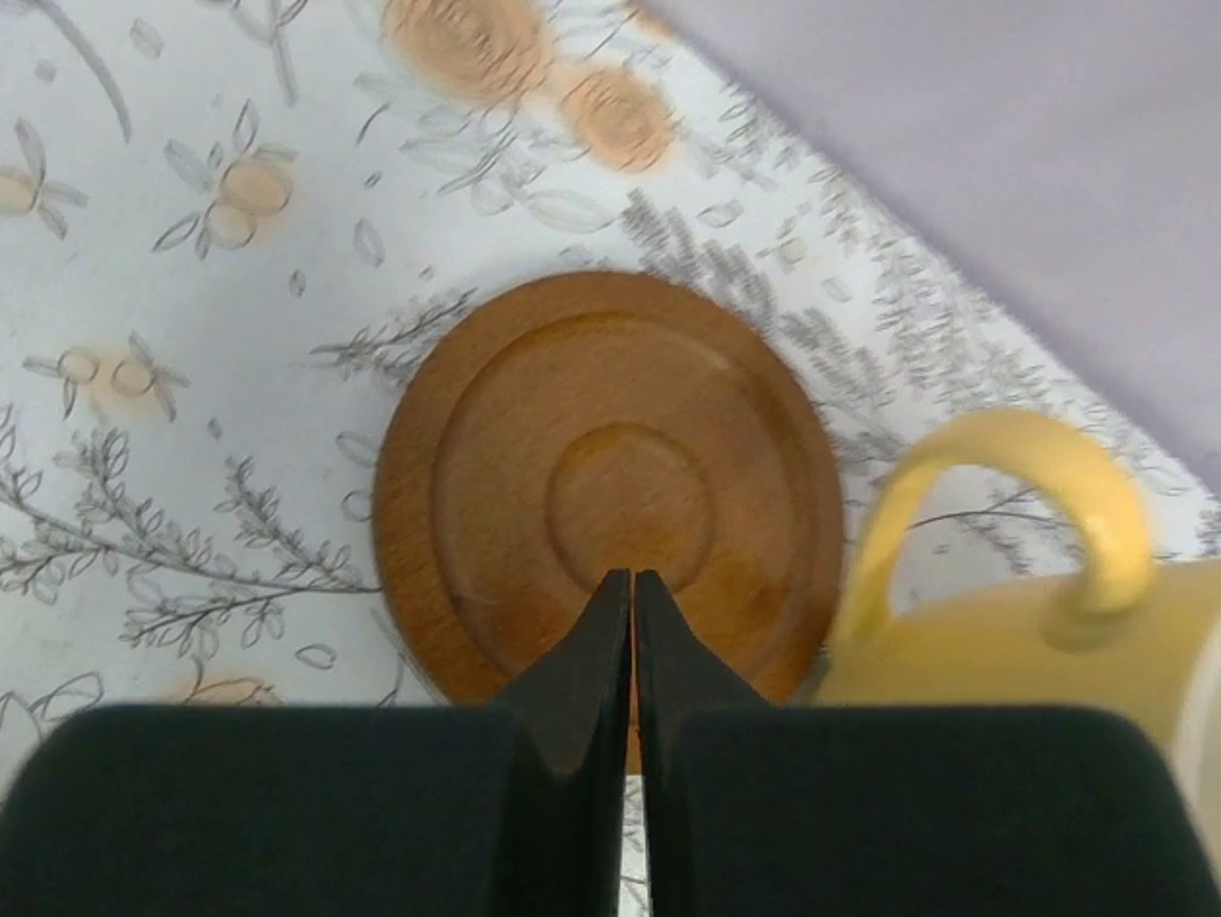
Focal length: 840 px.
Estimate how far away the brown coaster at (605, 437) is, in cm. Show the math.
Real size ≈ 10.7 cm
Opposite edges: (375, 486), (838, 486)
Size in pixels = 838 − 375 = 463 px
Depth = focal length × real size / size in pixels = 840 × 10.7 / 463 = 19.4 cm
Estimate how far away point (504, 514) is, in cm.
17.3
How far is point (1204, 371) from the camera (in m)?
0.242
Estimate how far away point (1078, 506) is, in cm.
12.0
